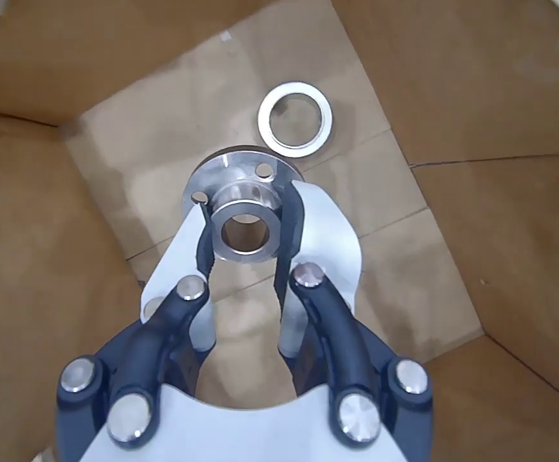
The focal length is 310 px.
[request] Estimate how far from the lens pixel (341,311) is. Measure in inches.
[reply] 3 inches
[request] Determine whether pixel (341,0) or pixel (124,171) is closer to the camera.
[reply] Pixel (341,0)
[request] Which of the two, pixel (362,187) or pixel (11,262), is further from the camera?
[reply] Pixel (362,187)
[request] Tell me the distance from the viewpoint to pixel (4,420). Measure in inches.
[reply] 5 inches
